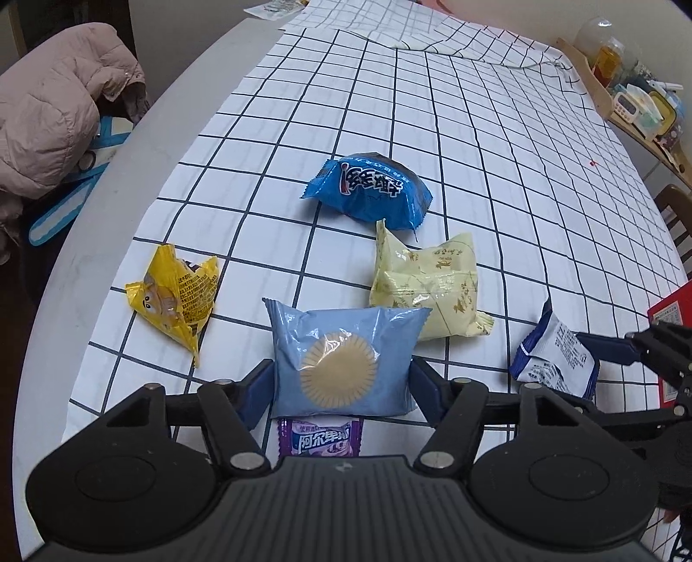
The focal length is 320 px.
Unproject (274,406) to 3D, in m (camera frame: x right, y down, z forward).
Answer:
(-0.030, 0.053, 0.135)

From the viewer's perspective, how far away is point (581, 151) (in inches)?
14.54

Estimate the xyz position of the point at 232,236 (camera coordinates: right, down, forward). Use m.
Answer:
(-0.072, -0.033, 0.202)

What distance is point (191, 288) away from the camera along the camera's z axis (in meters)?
0.153

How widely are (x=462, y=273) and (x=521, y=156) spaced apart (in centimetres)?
24.4

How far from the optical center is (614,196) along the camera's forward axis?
0.331 metres

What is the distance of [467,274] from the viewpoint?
16.9cm

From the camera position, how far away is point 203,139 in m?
0.241

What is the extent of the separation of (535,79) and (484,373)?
0.664 metres

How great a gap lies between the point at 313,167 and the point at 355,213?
0.204ft

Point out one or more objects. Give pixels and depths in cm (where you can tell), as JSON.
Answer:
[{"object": "cloth", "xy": [433, 108], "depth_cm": 32.0}, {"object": "bright blue pack", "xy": [370, 190], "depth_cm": 19.3}, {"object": "yellow pack", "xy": [175, 296], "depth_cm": 14.2}, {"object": "light blue snack pack", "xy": [344, 361], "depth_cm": 13.4}, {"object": "purple candy", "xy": [319, 442], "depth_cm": 14.3}, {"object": "wooden shelf", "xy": [595, 88]}]

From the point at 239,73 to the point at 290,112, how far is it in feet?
0.374

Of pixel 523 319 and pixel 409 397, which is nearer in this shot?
pixel 409 397

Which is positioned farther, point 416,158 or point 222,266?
point 416,158

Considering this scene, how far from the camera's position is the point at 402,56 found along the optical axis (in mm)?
387

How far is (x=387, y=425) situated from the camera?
0.163m

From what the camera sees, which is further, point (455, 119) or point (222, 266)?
point (455, 119)

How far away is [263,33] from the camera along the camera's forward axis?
0.376m
